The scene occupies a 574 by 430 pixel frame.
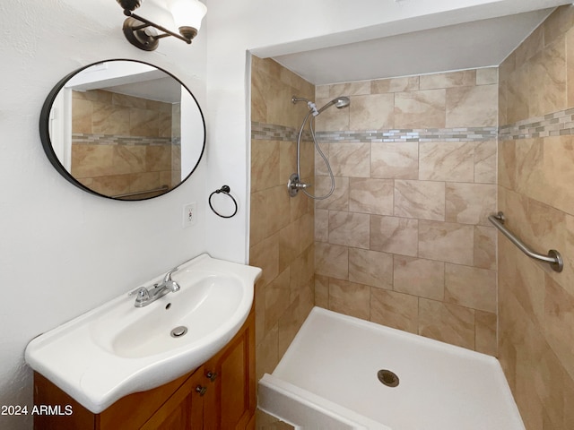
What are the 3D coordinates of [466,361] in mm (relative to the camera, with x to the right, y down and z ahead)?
(1305, 1064, 1997)

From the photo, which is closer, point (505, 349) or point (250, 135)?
point (250, 135)

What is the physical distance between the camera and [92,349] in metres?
0.87

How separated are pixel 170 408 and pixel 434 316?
1.99m

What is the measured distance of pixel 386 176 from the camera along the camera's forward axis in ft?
7.22

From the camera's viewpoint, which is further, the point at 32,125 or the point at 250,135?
the point at 250,135

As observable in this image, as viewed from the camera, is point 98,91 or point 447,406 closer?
point 98,91

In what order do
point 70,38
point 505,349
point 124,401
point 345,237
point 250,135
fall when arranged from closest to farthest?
point 124,401 < point 70,38 < point 250,135 < point 505,349 < point 345,237

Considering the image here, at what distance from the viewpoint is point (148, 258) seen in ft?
4.20

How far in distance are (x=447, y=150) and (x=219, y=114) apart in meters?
1.61

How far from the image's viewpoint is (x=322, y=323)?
2.42 metres

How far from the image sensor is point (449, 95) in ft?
6.45

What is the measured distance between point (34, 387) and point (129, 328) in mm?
304

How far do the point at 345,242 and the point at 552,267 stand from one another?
1.40 m

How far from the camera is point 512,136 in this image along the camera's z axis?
1.60m

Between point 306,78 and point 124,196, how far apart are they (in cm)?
162

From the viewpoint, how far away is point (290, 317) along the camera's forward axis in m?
2.12

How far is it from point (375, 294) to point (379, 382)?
27.2 inches

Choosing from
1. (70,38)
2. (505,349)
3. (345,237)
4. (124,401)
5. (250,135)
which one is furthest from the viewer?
(345,237)

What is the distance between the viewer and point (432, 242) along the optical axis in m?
2.11

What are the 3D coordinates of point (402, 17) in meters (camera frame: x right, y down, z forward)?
(0.46, -0.79, 1.10)

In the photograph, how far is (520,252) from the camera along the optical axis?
1513 mm

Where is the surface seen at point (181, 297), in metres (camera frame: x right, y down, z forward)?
(-0.48, 0.38, 1.26)
